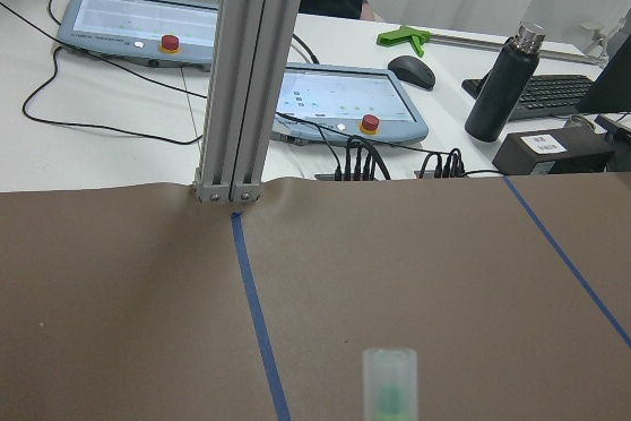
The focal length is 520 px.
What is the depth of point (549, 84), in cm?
128.0
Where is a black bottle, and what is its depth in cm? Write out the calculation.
Location: (502, 86)
Endpoints: (475, 137), (535, 25)
Apparent size = sqrt((535 - 475)**2 + (137 - 25)**2) = 127 px
Actual size ~ 23.0 cm
Depth = focal length * actual size / apparent size = 520 * 23.0 / 127 = 94.2 cm
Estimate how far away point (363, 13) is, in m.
1.499
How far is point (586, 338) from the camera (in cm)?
56.7
